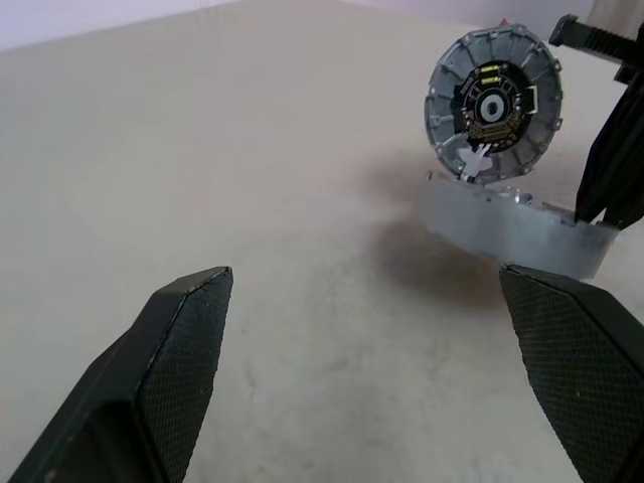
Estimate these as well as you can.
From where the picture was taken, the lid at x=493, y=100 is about 18.6 cm away.
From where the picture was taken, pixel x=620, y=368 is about 6.2 cm away.
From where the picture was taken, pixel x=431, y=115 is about 19.7 cm away.
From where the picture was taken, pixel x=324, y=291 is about 21.3 cm away.
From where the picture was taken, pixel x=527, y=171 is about 19.3 cm away.
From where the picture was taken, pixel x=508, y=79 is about 18.1 cm away.
